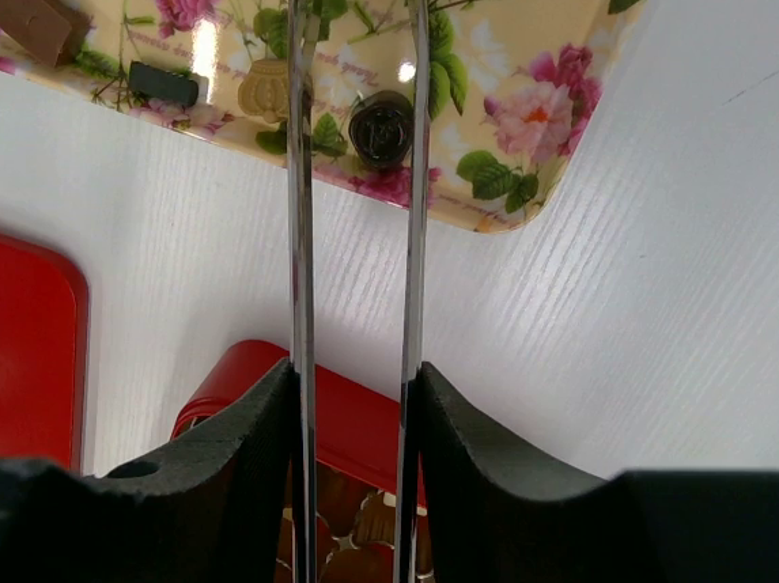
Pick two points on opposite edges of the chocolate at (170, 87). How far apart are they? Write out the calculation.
Actual size ≈ 2.9 cm
Edge pixels: (129, 74), (198, 96)
Apparent size = √((198 − 129)² + (96 − 74)²) = 72 px
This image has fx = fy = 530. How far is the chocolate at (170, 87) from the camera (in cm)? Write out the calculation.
Distance from the camera = focal length × actual size / apparent size = 530 × 2.9 / 72 = 21.3 cm
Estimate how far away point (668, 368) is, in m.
0.241
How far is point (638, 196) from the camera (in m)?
0.212
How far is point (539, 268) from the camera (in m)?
0.231
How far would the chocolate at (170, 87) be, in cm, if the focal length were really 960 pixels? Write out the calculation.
Distance from the camera = focal length × actual size / apparent size = 960 × 2.9 / 72 = 38.7 cm
